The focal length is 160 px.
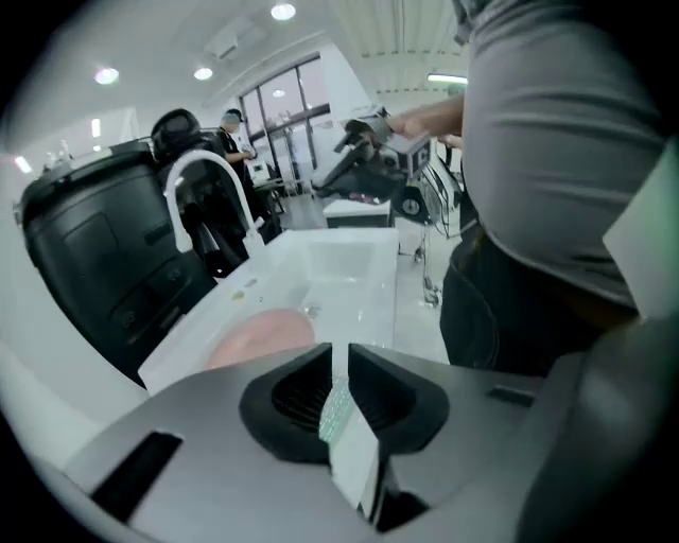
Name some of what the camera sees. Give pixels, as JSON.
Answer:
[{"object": "scrubber", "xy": [341, 414]}, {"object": "plate", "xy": [259, 335]}]

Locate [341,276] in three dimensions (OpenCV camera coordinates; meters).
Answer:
(0.005, 0.033, 0.636)

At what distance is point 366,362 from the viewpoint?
8.6 centimetres

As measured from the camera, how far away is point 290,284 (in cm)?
55.6

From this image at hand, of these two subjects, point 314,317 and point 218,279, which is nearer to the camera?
point 314,317

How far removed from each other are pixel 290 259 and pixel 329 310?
0.755 feet

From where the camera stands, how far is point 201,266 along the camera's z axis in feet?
1.884

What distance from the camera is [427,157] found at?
0.668ft

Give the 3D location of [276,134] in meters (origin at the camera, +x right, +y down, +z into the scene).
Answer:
(-2.132, -4.517, 4.254)

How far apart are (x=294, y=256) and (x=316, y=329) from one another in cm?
27.7

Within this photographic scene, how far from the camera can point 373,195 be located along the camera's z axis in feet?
0.775

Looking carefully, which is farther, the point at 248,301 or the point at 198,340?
the point at 248,301

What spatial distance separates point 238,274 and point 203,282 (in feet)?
0.925

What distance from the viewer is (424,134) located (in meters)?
0.170

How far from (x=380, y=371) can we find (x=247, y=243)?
1.553 feet

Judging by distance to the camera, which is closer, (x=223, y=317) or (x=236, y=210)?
(x=223, y=317)

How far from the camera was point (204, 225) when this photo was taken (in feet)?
2.132

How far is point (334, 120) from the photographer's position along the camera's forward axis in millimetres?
3642
